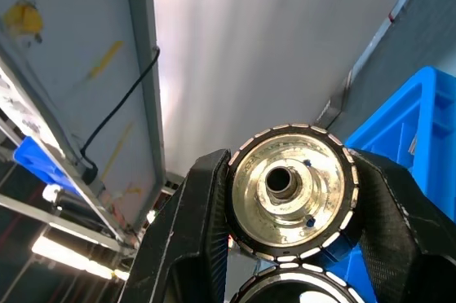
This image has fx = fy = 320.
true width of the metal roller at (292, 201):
3.5cm
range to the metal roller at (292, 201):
8.3cm
